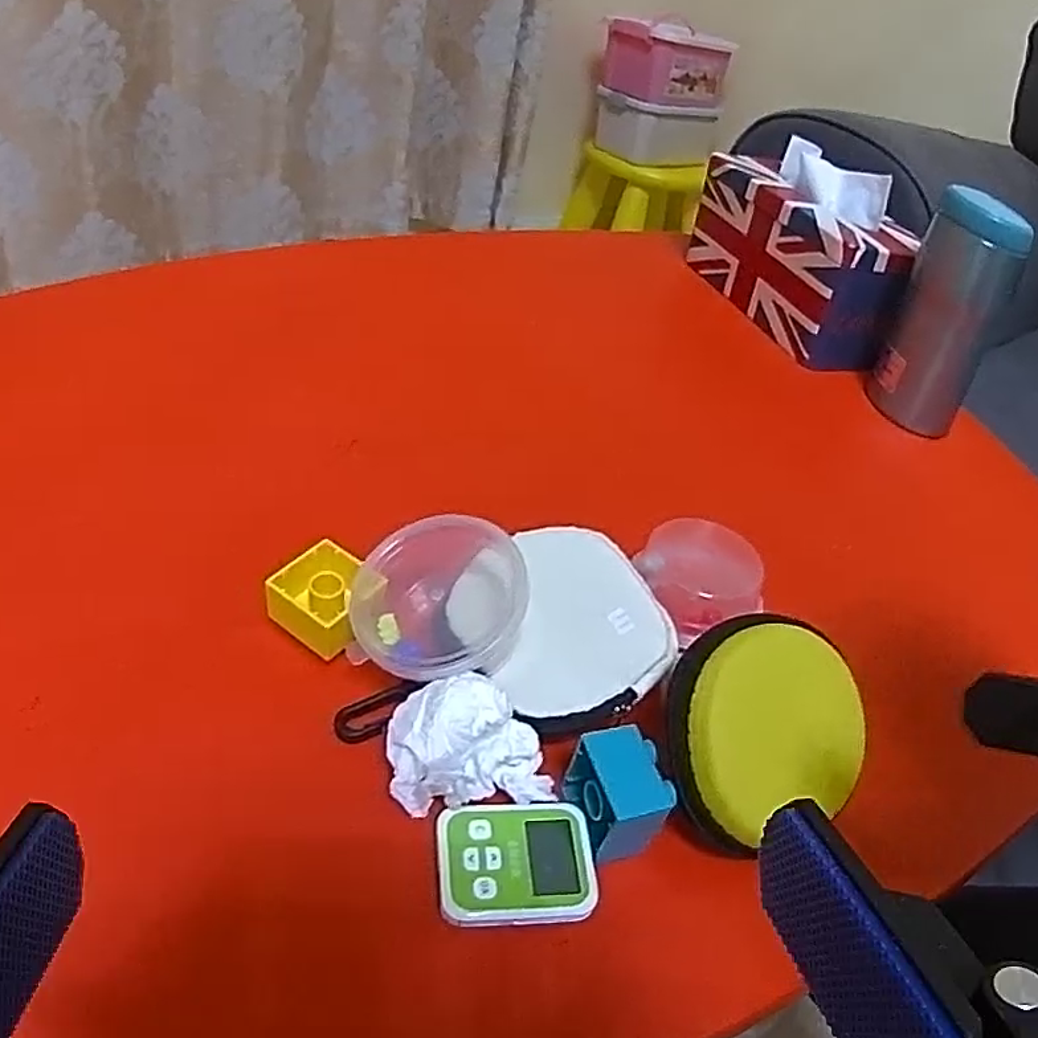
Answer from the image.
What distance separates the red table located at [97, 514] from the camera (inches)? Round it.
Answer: Looks like 13 inches.
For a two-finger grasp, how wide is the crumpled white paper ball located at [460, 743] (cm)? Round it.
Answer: 5 centimeters, roughly.
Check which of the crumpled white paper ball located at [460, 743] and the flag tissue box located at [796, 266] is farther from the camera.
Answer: The flag tissue box is deeper.
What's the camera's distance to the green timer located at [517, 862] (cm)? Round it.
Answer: Around 24 centimeters.
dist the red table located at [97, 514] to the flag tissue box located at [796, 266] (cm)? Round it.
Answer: That's roughly 45 centimeters.
